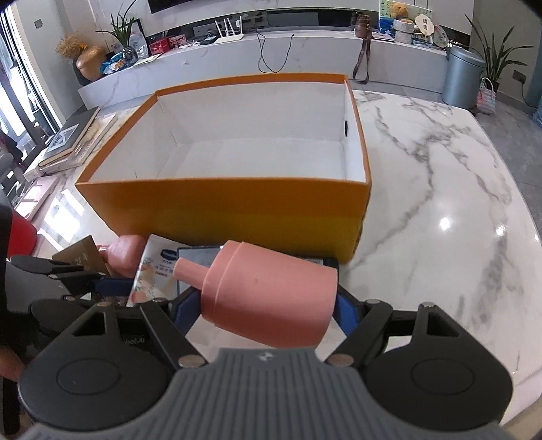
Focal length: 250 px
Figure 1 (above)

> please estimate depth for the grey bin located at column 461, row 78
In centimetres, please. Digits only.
96.6
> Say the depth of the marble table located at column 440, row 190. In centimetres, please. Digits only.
29.0
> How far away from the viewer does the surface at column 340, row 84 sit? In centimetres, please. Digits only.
28.5
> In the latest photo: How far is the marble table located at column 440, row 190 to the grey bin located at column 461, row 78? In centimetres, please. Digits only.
141.0
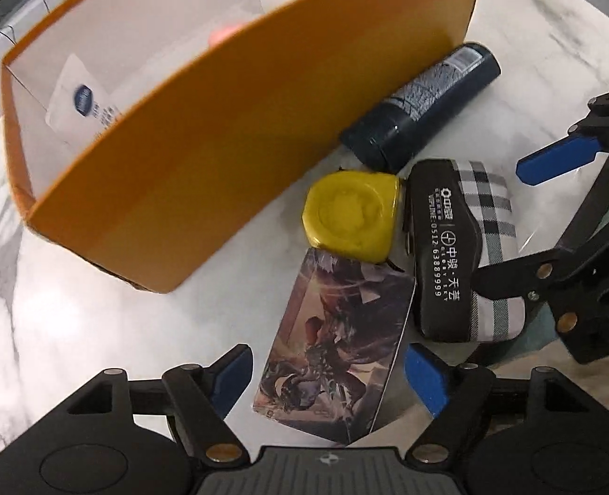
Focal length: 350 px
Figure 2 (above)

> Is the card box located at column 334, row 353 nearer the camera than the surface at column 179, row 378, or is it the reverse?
surface at column 179, row 378
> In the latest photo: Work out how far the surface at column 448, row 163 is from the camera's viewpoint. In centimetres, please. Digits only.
17.9
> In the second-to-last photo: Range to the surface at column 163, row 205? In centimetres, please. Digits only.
21.9
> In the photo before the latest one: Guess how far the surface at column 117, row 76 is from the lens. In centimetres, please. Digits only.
156.8
